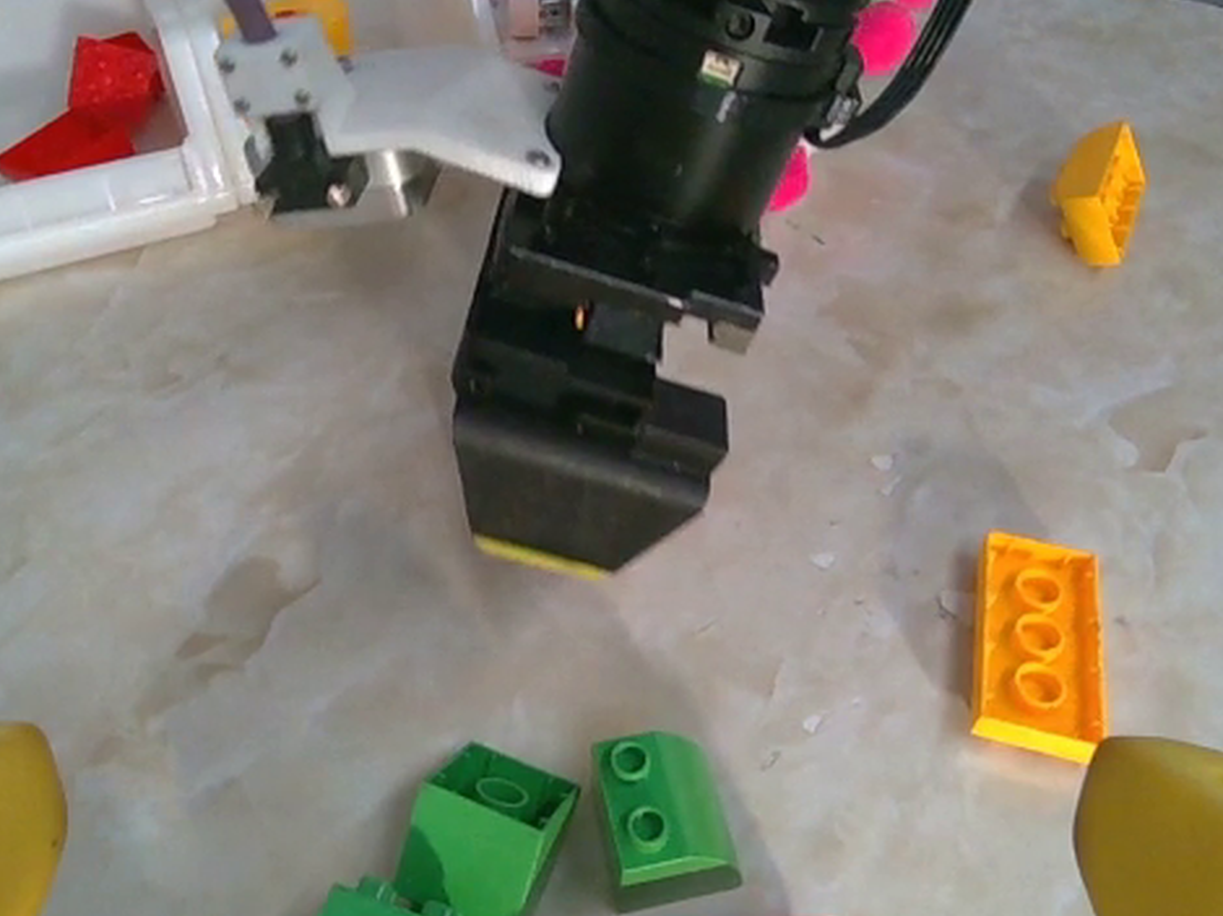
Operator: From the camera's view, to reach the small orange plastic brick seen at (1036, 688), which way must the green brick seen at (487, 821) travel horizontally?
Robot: Right.
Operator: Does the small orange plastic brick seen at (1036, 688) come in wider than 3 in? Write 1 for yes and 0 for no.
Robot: 0
